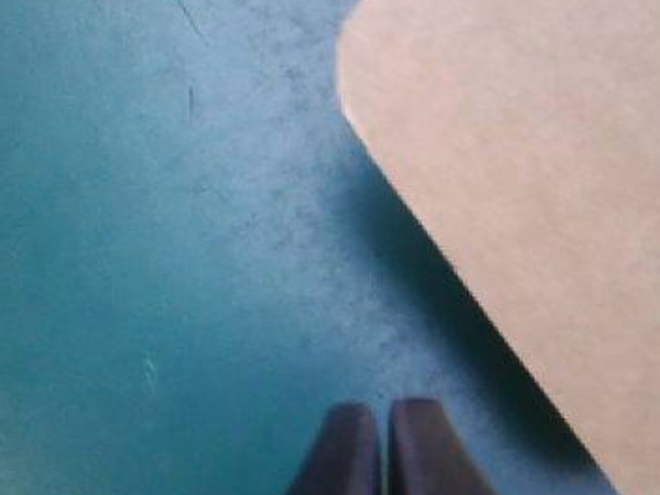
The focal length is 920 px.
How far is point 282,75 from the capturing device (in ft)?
0.797

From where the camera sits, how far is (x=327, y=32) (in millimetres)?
245

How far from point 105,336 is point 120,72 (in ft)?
0.223

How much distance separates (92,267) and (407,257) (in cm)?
7.9

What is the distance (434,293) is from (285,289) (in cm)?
3.8

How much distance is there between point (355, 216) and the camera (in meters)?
0.239

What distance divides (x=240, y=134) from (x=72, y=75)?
45 millimetres

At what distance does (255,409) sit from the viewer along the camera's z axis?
0.232 meters

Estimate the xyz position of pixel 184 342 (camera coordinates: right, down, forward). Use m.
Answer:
(-0.036, 0.024, 0.234)

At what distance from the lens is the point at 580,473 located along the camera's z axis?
0.762 ft

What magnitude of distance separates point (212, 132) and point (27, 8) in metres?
0.057

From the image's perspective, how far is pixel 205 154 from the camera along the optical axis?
0.240 m

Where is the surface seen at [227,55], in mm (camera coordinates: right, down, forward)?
(-27, -50, 243)

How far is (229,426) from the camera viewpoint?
0.232 m

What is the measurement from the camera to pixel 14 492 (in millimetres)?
229

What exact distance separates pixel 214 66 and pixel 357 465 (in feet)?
0.540

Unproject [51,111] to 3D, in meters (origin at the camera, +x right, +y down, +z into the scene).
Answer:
(-0.071, -0.035, 0.240)

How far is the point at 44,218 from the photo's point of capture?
0.237m
